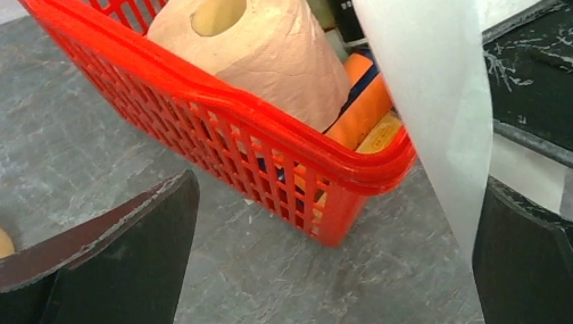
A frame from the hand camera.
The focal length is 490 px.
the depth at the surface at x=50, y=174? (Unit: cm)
The surface at x=50, y=174 sits about 48.9 cm away.
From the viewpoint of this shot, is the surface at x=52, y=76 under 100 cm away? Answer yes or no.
Yes
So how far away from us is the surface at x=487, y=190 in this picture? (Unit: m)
Roughly 0.123 m from the viewpoint.
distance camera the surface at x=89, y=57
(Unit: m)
0.375 m.
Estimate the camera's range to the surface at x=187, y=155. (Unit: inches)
That's 18.6 in.
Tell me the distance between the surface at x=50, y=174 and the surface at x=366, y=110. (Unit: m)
I get 0.307 m.
